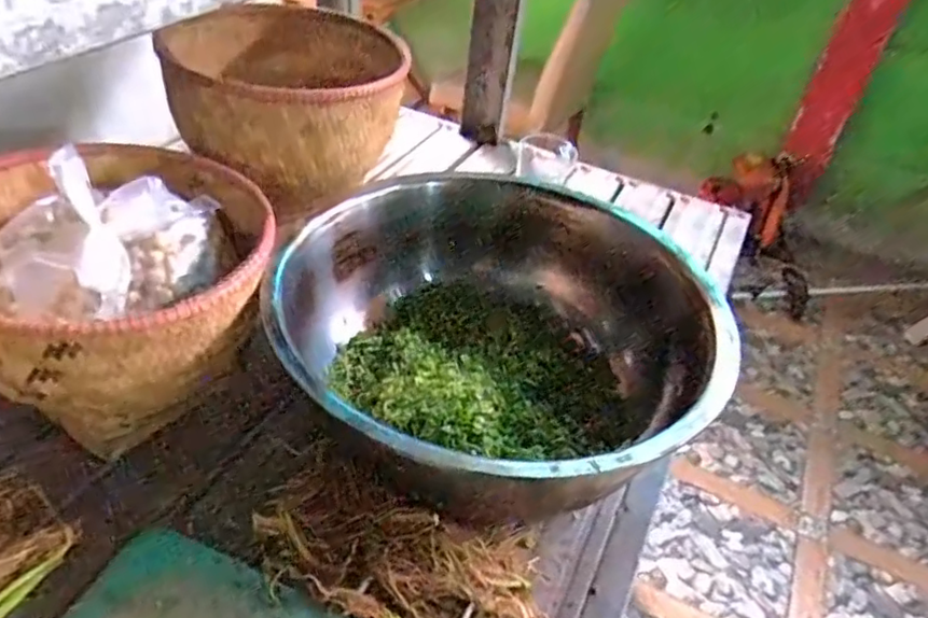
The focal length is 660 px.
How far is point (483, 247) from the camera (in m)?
0.517
